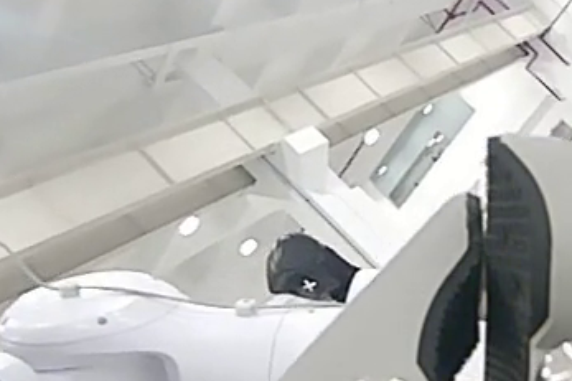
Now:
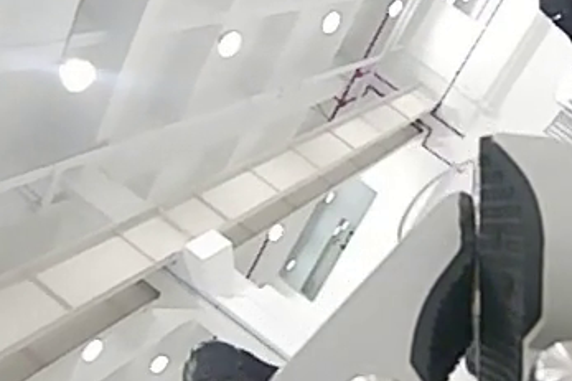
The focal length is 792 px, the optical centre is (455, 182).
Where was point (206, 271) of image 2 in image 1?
[301, 165]
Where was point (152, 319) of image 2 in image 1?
[246, 203]
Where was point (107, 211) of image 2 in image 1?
[215, 95]
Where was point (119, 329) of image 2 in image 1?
[215, 208]
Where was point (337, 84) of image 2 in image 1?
out of view
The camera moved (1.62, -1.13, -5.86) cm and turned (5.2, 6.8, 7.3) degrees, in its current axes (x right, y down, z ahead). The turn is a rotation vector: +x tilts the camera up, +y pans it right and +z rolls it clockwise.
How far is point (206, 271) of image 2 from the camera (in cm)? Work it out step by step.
Match in image 1: (301, 165)
Lens distortion: small
With the camera's turn undone = (301, 165) rotated by (-5.2, -6.8, -7.3) degrees = (204, 264)
Shift in y = 264 - 271 = -7 px, too small to triangulate
Estimated depth: about 570.9 cm
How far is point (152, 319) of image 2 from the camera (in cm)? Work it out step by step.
Match in image 1: (246, 203)
Lens distortion: too large to triangulate
Estimated depth: about 560.2 cm
